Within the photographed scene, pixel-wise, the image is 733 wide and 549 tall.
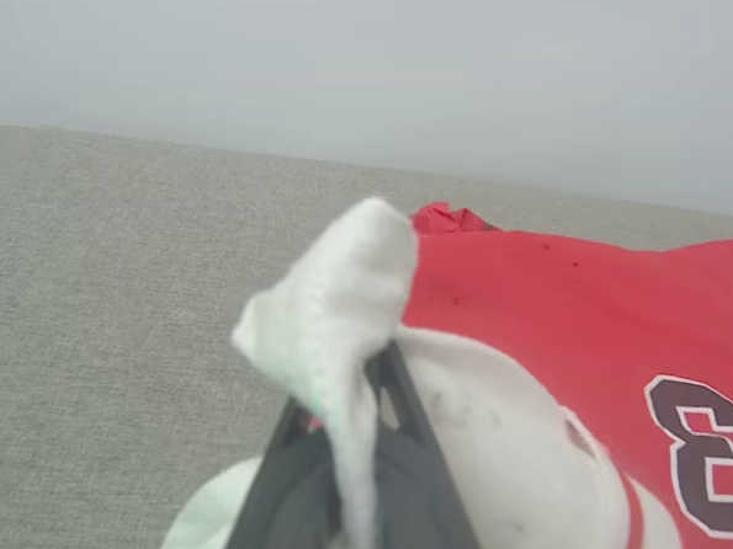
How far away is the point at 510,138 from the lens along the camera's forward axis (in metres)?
0.624

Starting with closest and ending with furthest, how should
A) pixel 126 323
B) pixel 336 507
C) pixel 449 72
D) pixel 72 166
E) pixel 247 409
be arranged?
pixel 336 507 < pixel 247 409 < pixel 126 323 < pixel 72 166 < pixel 449 72

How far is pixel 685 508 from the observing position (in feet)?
0.752

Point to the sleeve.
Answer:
[532, 473]

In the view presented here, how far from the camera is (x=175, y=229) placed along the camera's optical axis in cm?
34.5

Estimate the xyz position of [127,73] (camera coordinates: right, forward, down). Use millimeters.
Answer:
(-232, 601, -196)

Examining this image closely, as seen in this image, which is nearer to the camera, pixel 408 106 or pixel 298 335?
pixel 298 335

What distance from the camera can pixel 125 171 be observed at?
403 mm

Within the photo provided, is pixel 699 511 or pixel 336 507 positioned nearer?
pixel 336 507

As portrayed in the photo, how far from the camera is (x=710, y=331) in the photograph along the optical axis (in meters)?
0.321

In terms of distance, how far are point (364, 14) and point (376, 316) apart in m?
0.533

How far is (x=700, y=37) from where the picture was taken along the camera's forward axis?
1.840ft

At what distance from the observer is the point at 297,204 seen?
0.386 meters

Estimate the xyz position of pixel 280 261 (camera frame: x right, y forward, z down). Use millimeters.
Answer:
(-46, 327, -7)

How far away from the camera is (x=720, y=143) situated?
622 mm

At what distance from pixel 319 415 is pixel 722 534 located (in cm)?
22.2

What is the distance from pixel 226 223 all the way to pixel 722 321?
287mm

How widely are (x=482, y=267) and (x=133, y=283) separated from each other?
179 millimetres
